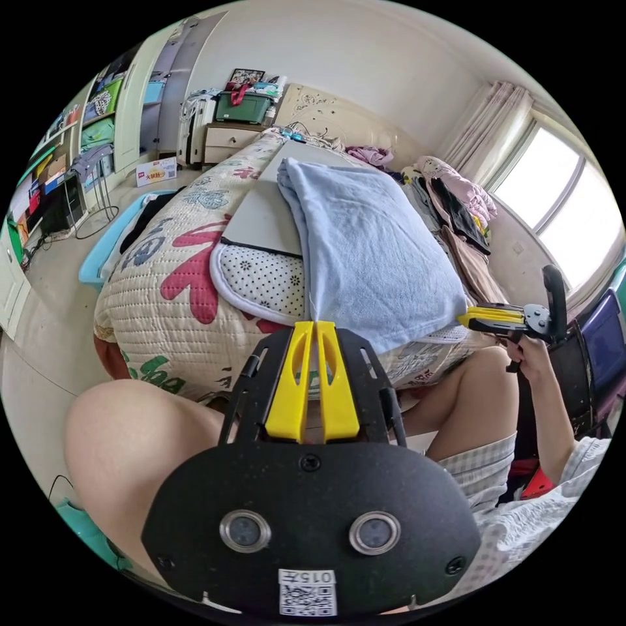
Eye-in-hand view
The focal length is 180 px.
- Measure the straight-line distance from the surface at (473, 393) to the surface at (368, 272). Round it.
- 0.38 m.
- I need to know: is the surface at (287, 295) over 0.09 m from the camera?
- Yes.
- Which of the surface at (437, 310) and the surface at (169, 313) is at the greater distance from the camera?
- The surface at (437, 310).
